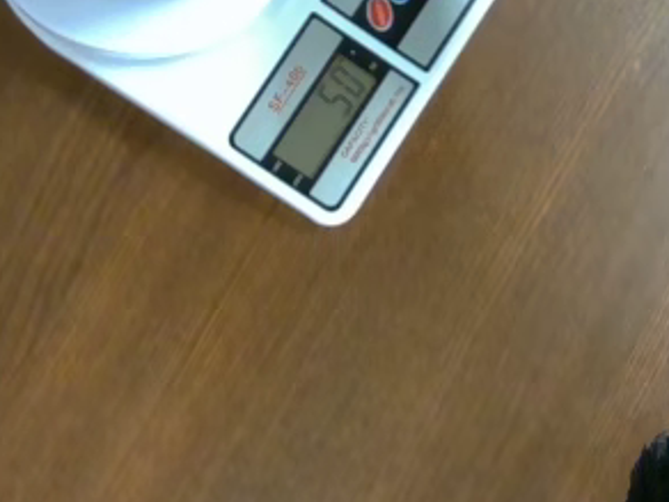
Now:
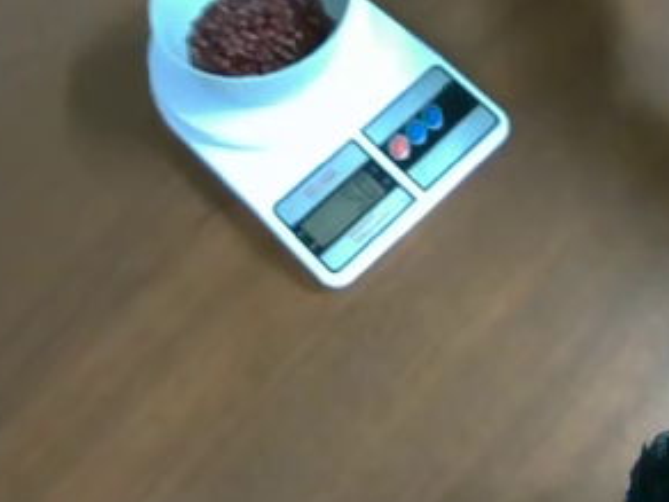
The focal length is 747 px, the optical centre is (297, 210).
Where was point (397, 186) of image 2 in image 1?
[389, 71]
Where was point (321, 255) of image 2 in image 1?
[310, 190]
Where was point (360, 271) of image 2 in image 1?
[363, 198]
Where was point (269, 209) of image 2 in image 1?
[223, 141]
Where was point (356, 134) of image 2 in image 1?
[317, 5]
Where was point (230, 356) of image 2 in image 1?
[220, 342]
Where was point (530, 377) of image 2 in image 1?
[598, 282]
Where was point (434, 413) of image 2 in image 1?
[492, 354]
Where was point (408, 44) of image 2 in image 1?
out of view
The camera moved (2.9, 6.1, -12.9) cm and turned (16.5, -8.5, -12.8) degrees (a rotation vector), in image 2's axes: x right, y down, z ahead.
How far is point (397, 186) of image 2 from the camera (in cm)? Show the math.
In image 1: (389, 71)
Lens distortion: small
With the camera's turn undone = (389, 71) rotated by (-16.5, 8.5, 12.8) degrees = (508, 323)
Parallax in y = 323 - 186 = 137 px
Pixels from centre = 323 - 210 = 113 px
Depth = (focal length * move down - pixels from centre * move ahead) / parallax = (747 * 6.1 - 113 * (-12.9)) / 137 = (4556.7 - (-1457.7)) / 137 = 6014.4 / 137 = 43.9 cm
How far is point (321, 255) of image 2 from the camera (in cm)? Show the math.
In image 1: (310, 190)
Lens distortion: small
With the camera's turn undone = (310, 190) rotated by (-16.5, 8.5, 12.8) degrees = (404, 426)
Parallax in y = 426 - 255 = 171 px
Pixels from centre = 426 - 210 = 216 px
Depth = (focal length * move down - pixels from centre * move ahead) / parallax = (747 * 6.1 - 216 * (-12.9)) / 171 = (4556.7 - (-2786.4)) / 171 = 7343.1 / 171 = 42.9 cm
